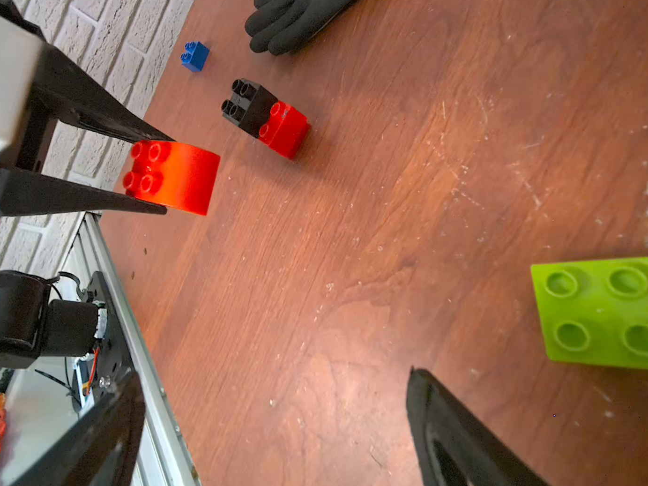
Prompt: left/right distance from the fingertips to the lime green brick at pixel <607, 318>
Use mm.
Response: Right: 105 mm.

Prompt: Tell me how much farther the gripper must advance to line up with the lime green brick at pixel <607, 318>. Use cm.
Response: 1.4 cm.

